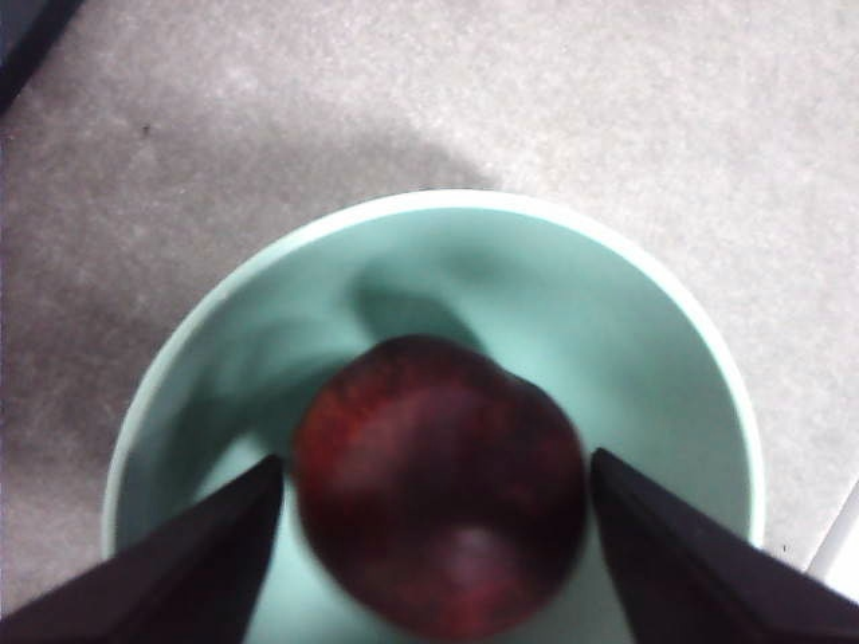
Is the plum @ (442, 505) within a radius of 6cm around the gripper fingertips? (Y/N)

Y.

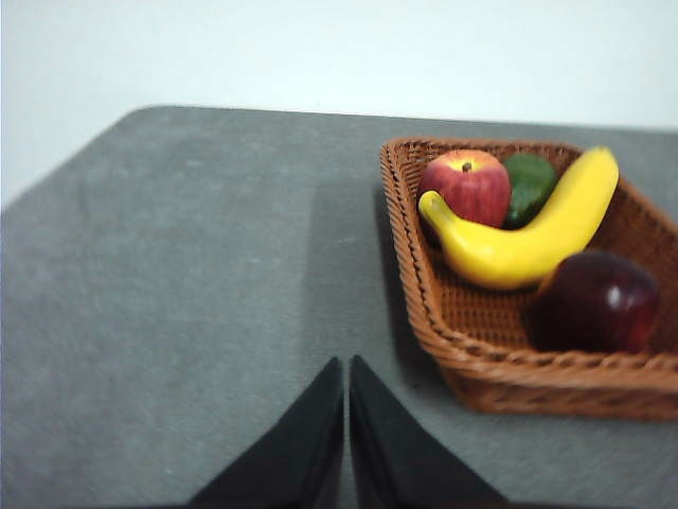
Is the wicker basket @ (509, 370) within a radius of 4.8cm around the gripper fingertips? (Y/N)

N.

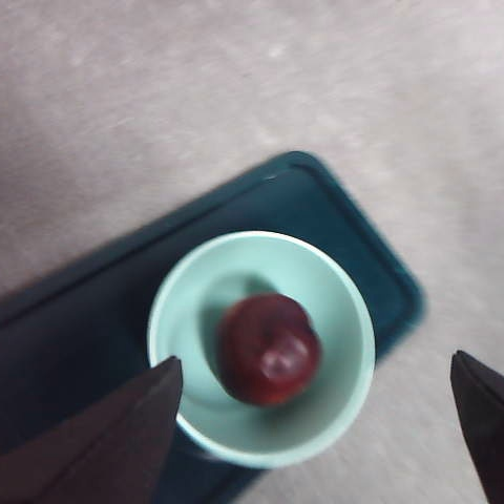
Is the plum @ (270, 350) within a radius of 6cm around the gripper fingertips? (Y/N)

N.

